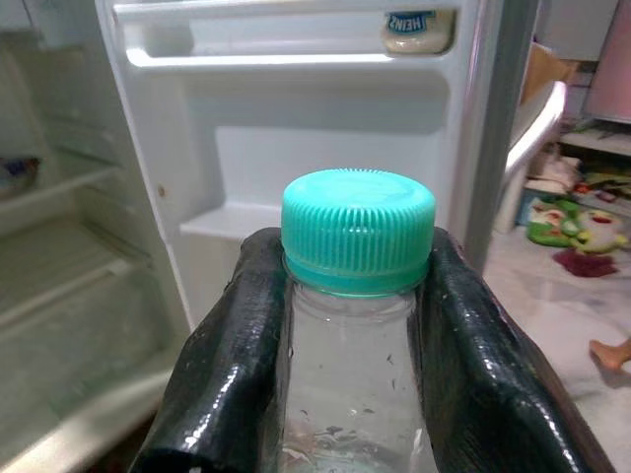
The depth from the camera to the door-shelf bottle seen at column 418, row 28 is 299 mm.
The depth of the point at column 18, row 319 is 572 mm.
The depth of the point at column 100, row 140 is 622 mm.
